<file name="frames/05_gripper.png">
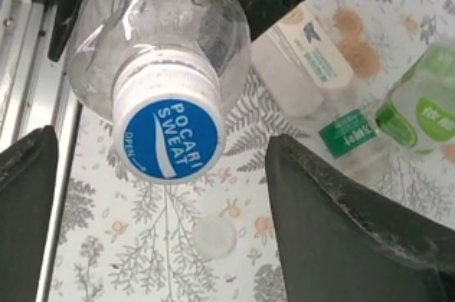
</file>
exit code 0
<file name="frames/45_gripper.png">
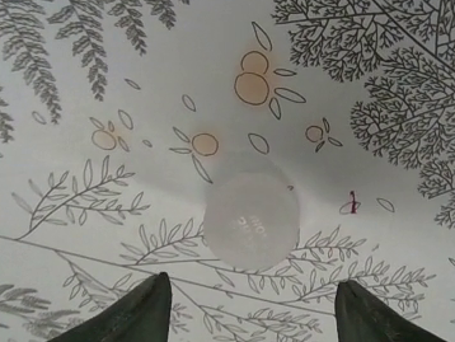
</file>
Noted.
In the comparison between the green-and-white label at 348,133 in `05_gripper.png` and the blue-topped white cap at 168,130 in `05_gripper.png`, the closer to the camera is the blue-topped white cap.
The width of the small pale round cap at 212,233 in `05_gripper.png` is 1.4 in.
